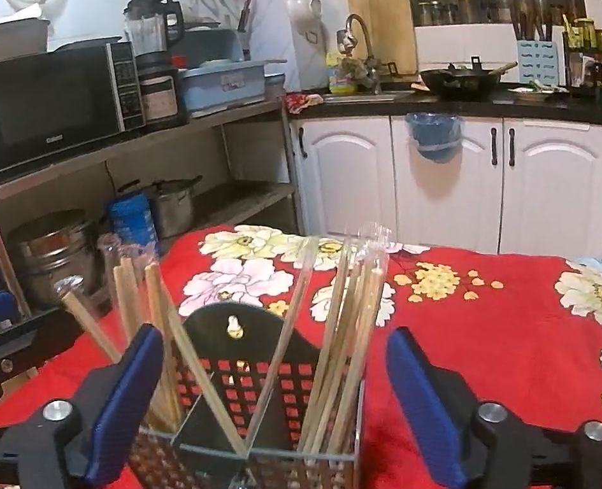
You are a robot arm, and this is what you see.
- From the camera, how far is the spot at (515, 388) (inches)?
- It's 12.6 inches away.
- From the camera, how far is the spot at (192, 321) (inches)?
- It's 10.3 inches away.
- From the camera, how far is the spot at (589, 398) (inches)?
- It's 11.0 inches away.
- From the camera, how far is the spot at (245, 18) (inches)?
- It's 64.4 inches away.
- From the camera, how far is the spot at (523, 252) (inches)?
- It's 49.8 inches away.
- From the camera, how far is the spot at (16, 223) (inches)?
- It's 38.8 inches away.
